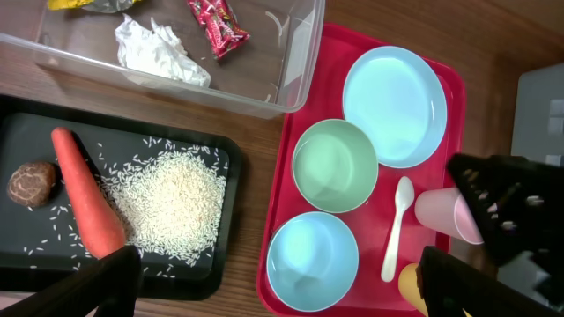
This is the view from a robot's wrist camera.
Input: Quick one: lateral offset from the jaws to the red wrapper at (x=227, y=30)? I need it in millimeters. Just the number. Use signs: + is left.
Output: 68
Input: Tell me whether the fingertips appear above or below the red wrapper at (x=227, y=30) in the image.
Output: below
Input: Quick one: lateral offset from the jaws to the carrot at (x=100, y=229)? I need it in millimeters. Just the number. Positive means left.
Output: 187
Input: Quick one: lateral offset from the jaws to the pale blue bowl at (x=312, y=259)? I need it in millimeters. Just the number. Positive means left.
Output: -40
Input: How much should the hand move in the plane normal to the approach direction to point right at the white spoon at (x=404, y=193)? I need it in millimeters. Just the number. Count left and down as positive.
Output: -185, 166
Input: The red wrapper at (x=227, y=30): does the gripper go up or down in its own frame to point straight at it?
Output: up
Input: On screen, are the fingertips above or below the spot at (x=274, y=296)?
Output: above
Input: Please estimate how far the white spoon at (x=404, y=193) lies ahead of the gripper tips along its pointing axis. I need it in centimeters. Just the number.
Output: 30
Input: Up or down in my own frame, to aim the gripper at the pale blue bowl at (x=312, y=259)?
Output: down
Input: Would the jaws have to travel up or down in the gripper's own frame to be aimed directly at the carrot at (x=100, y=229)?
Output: down
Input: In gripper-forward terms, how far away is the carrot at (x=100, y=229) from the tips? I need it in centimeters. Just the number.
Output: 16
